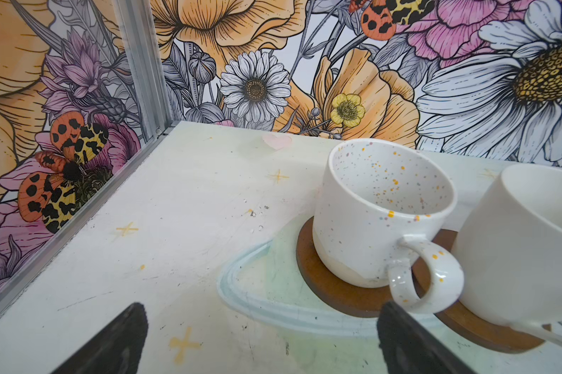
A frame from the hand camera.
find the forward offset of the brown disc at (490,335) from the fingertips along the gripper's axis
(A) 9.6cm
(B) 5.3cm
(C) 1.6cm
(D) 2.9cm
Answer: B
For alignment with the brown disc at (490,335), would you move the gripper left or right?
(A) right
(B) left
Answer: A
